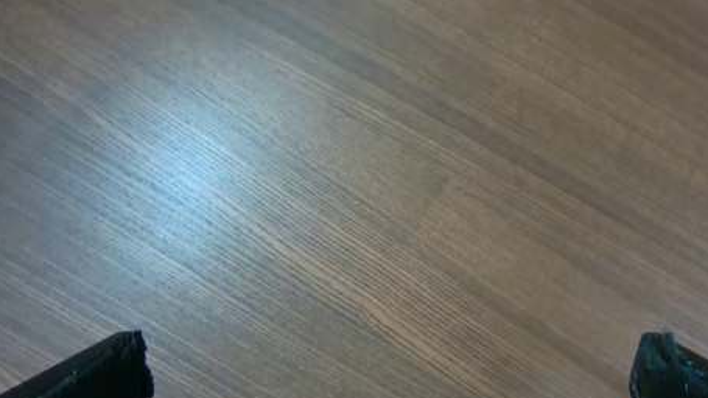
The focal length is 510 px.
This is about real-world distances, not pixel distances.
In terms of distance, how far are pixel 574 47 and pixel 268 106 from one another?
220 mm

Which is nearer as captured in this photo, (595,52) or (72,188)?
(72,188)

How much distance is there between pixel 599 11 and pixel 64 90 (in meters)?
0.366

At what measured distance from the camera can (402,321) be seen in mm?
292

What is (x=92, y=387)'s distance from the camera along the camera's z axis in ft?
0.272

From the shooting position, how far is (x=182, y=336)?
282 millimetres

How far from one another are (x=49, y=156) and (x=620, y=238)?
350mm

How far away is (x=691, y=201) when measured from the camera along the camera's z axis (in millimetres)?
324

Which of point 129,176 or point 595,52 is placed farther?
point 595,52

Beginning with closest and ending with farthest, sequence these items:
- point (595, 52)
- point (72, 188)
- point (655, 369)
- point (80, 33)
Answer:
point (655, 369), point (72, 188), point (80, 33), point (595, 52)

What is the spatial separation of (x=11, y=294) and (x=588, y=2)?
41.3 centimetres

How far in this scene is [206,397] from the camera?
27.6cm

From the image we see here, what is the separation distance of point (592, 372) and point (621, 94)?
19.0 cm

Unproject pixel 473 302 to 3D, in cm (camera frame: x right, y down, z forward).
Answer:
(7.2, 6.1, 29.8)

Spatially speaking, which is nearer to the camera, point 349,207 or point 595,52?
point 349,207

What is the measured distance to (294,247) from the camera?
0.299 m

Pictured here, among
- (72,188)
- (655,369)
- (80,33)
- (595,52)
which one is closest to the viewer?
(655,369)

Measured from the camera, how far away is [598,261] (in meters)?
0.309

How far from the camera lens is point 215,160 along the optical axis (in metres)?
0.308

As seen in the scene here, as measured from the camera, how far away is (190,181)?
0.997 feet

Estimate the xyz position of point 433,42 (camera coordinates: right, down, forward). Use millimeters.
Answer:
(55, -108, 340)

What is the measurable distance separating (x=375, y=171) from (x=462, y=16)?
133 millimetres

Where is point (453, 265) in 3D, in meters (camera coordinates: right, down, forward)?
(0.060, 0.040, 0.303)
